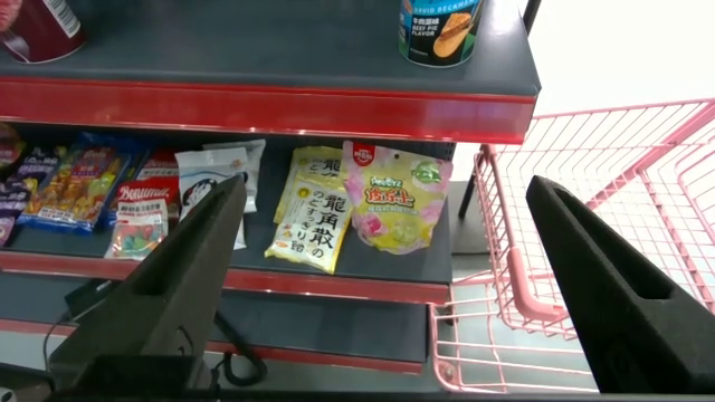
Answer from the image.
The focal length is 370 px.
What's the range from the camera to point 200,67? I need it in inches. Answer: Close to 12.4 in.
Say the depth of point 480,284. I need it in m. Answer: I'd say 1.110 m.
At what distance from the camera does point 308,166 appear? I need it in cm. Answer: 76.5 cm.
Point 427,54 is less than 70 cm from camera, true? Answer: yes
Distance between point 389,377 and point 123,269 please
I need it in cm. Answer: My estimate is 72.3 cm.
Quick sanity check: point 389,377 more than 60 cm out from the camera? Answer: yes
